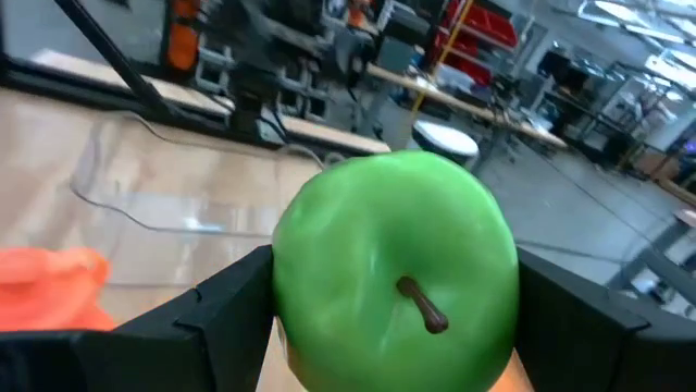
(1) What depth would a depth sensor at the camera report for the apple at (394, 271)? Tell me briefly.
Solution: The estimated depth of the apple at (394, 271) from the camera is 3.3 inches.
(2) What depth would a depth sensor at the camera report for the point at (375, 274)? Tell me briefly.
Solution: The estimated depth of the point at (375, 274) from the camera is 3.2 inches.
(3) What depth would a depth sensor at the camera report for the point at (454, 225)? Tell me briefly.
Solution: The estimated depth of the point at (454, 225) from the camera is 3.3 inches.
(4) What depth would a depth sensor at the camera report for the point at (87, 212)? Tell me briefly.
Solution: The estimated depth of the point at (87, 212) from the camera is 15.5 inches.
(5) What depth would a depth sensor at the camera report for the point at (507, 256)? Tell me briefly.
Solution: The estimated depth of the point at (507, 256) from the camera is 3.4 inches.
